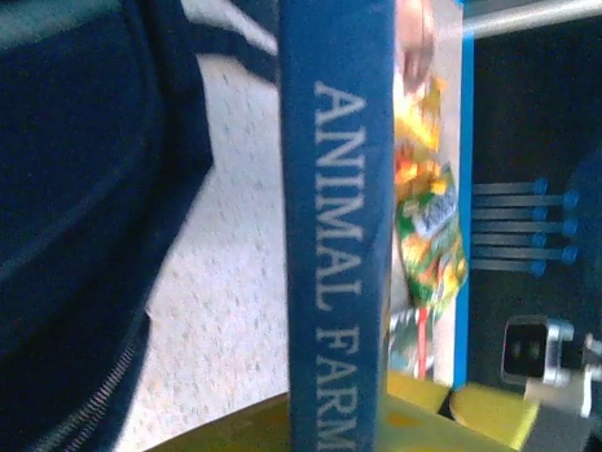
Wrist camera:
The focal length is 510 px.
Can you tell how far pixel (273,263) is from the camera? -> 37.3 cm.
Which of pixel (79,337) or pixel (206,149) is the shorter distance from the camera? -> Pixel (79,337).
From where the camera stands, is pixel (127,345) or pixel (574,314) closer? -> Pixel (127,345).
camera to pixel (491,194) distance pls -> 72.1 cm.
